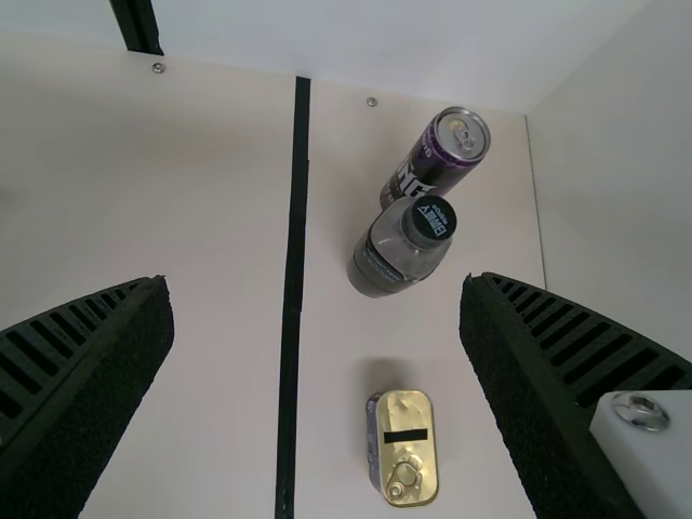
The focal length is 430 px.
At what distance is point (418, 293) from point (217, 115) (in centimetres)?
30.8

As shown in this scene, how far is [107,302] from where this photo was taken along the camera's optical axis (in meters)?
0.093

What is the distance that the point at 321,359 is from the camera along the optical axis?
0.439 metres

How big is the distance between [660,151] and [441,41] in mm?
248

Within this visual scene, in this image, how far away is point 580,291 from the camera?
475mm

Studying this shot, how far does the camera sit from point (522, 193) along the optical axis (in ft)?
1.825

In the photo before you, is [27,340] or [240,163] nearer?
[27,340]

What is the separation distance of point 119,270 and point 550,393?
1.425 ft

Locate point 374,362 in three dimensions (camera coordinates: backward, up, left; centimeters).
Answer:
(-45.1, -11.0, -3.0)

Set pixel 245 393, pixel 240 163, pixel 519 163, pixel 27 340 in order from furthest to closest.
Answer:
pixel 519 163, pixel 240 163, pixel 245 393, pixel 27 340

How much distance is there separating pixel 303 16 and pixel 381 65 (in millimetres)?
111

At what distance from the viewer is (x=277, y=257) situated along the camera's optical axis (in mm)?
457

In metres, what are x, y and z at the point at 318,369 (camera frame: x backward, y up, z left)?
(-0.436, -0.113, 0.029)

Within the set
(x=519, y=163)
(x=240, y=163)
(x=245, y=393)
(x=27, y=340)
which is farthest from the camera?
(x=519, y=163)

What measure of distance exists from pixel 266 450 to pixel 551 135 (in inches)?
19.58

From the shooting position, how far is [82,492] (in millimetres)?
70

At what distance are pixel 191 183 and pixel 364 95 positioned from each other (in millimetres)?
243

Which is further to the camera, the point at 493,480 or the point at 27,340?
the point at 493,480

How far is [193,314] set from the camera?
422 mm

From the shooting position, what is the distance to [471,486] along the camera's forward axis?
43.9cm

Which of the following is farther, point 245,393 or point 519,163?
point 519,163

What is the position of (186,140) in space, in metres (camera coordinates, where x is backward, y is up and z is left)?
(-0.471, 0.132, 0.178)

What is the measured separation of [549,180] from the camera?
1.756 ft
